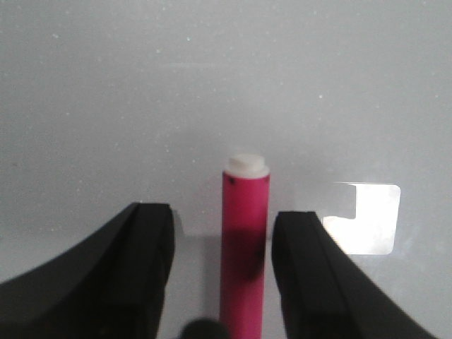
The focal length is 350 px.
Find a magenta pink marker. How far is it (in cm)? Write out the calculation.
Pixel: (245, 241)
Edge pixels: (221, 246), (265, 246)
Span in the image = 265 - 221 = 44 px
Actual span ≈ 1.5 cm
Depth = focal length · actual span / span in the image = 350 · 1.5 / 44 = 11.9 cm
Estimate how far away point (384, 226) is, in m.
0.126
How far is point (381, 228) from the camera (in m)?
0.127
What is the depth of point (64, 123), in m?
0.116
